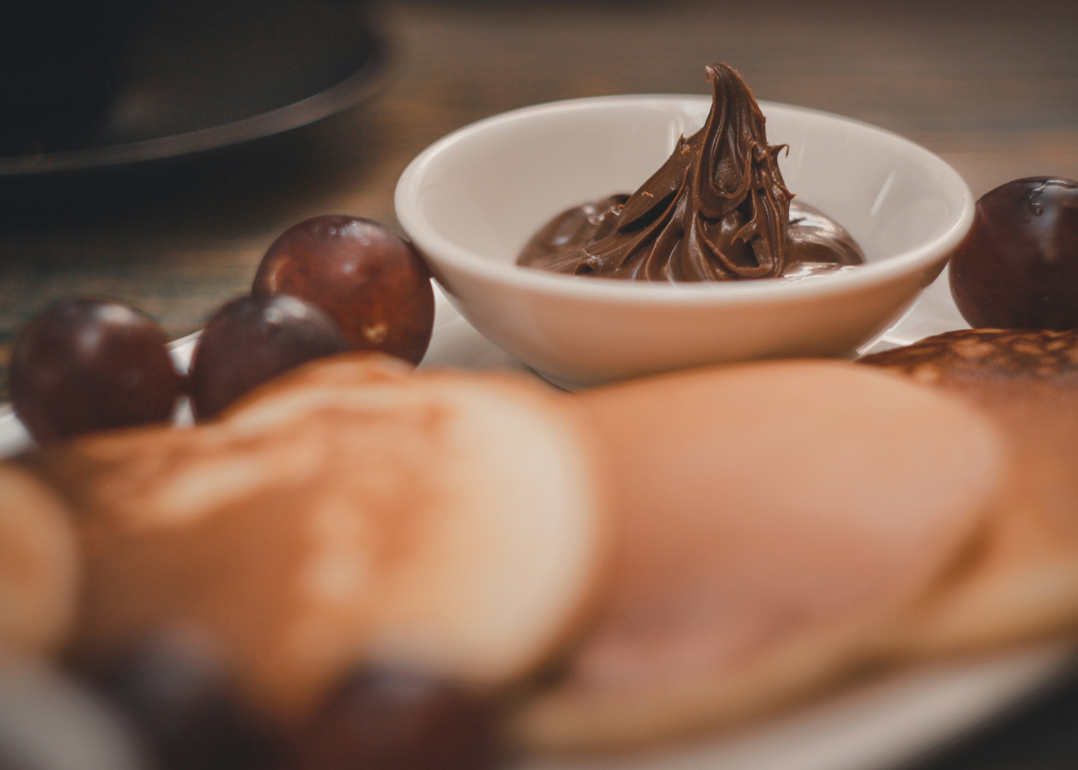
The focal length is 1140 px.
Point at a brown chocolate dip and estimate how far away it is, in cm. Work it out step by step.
Position in the image: (701, 212)
Edges: (520, 255), (830, 219)
Size in pixels = sqrt((830 - 520)**2 + (255 - 219)**2) = 312 px
Real size ~ 4.7 cm
Depth = focal length * real size / size in pixels = 1140 * 4.7 / 312 = 17.2 cm
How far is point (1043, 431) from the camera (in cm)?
12.9
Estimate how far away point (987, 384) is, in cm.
13.9
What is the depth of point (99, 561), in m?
0.105
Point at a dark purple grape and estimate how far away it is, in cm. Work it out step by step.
Position in the image: (355, 283)
Edges: (277, 239), (432, 326)
Size in pixels = sqrt((432 - 277)**2 + (326 - 239)**2) = 178 px
Real size ~ 2.5 cm
Depth = focal length * real size / size in pixels = 1140 * 2.5 / 178 = 16.0 cm
